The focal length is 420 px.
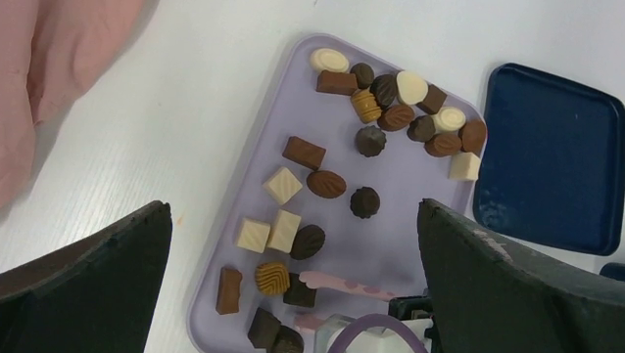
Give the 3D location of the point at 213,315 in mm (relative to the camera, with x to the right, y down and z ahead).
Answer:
(-84, 117, 359)

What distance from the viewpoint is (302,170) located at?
15.42 inches

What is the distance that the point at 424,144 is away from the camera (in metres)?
0.43

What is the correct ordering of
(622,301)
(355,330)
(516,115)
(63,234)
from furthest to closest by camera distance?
(516,115) → (63,234) → (355,330) → (622,301)

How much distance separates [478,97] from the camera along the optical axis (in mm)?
454

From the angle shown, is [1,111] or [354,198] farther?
[354,198]

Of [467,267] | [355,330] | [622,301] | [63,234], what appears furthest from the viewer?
[63,234]

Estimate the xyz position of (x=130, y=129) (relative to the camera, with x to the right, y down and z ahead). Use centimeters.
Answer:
(-15.5, -4.0, 35.3)

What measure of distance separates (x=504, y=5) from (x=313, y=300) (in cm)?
38.5

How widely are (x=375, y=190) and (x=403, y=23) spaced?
6.96 inches

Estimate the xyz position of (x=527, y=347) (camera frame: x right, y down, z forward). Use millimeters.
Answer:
(40, 32, 80)

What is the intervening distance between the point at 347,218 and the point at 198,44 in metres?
0.21

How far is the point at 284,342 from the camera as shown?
0.36 m

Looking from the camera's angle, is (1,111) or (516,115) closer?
(1,111)

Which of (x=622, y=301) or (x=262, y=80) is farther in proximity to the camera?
(x=262, y=80)

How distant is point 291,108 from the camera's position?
39.3 centimetres

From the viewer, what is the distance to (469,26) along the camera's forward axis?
45.9cm

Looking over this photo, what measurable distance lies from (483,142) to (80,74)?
0.38 meters

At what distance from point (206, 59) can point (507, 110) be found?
322 mm

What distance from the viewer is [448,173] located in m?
0.43

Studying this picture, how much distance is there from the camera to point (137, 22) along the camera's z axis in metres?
0.36

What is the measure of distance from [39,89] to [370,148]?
27.4cm

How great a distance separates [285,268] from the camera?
1.209ft
